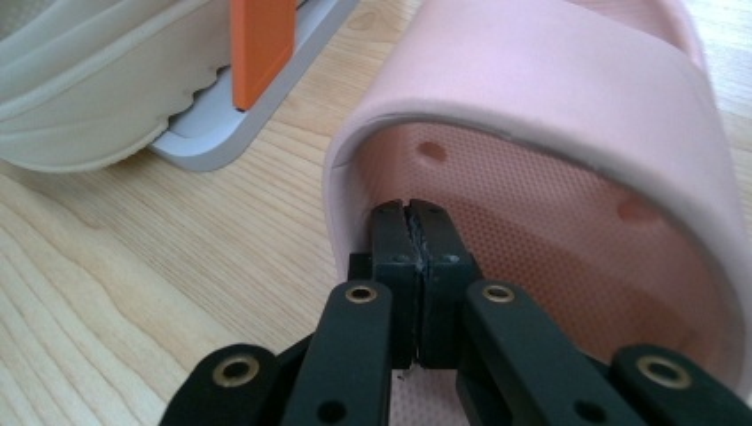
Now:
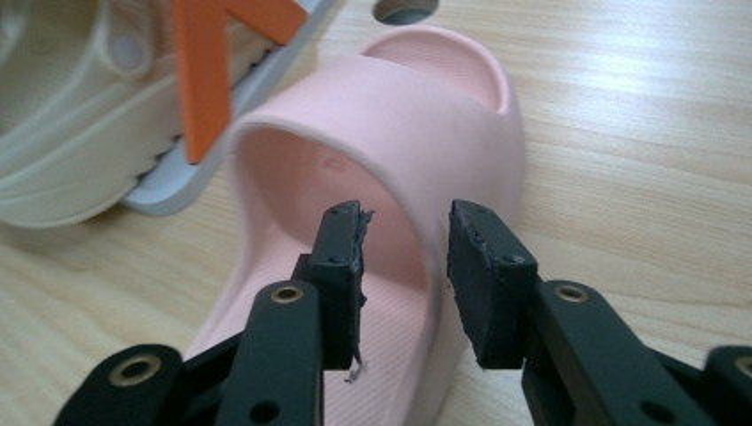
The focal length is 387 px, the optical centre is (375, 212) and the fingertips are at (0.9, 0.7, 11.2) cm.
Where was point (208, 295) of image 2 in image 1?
[249, 290]
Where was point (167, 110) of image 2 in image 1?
[214, 31]
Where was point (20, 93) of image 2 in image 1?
out of view
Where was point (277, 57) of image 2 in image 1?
out of view
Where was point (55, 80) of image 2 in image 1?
out of view
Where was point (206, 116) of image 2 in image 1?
[263, 45]
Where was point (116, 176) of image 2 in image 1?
[144, 115]
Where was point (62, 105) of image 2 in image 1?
[73, 11]
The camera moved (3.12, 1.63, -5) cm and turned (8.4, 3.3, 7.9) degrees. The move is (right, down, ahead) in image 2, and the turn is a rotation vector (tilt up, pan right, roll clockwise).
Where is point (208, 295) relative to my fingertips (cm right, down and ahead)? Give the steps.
Match in image 1: (249, 290)
Lens distortion: small
Without the rotation = (249, 290) rotated by (-8.4, -3.3, -7.9) degrees = (234, 373)
Disparity in y = 373 − 295 = 78 px
Pixels from centre = 373 − 212 = 161 px
Depth = (focal length × move down − pixels from centre × move ahead) ÷ disparity = (387 × 1.63 − 161 × (-5)) ÷ 78 = (630.81 − (-805)) ÷ 78 = 1435.81 ÷ 78 = 18.4 cm
Right of the camera = (x − centre x) × depth ÷ focal length = (208 − 375) × 18.4 ÷ 387 = -7.9 cm
Down from the camera = (y − centre y) × depth ÷ focal length = (295 − 212) × 18.4 ÷ 387 = 3.9 cm
From the fingertips = (right, down, depth) − fingertips = (-7.9, 3.9, 18.4) − (0.9, 0.7, 11.2) = (-8.8, 3.2, 7.2) cm
Between the fingers? no
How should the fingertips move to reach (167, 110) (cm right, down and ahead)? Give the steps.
Match in image 1: (214, 31)
Lens distortion: small
Without the rotation = (214, 31) rotated by (-8.4, -3.3, -7.9) degrees = (177, 116)
Disparity in x = 177 − 167 = 10 px
Pixels from centre = 177 − 375 = -198 px
Depth = (focal length × move right − pixels from centre × move ahead) ÷ disparity = (387 × 3.12 − (-198) × (-5)) ÷ 10 = (1207.44 − 990) ÷ 10 = 217.44 ÷ 10 = 21.7 cm
Right of the camera = (x − centre x) × depth ÷ focal length = (167 − 375) × 21.7 ÷ 387 = -11.7 cm
Down from the camera = (y − centre y) × depth ÷ focal length = (110 − 212) × 21.7 ÷ 387 = -5.7 cm
From the fingertips = (right, down, depth) − fingertips = (-11.7, -5.7, 21.7) − (0.9, 0.7, 11.2) = (-12.6, -6.4, 10.5) cm
Between the fingers? no
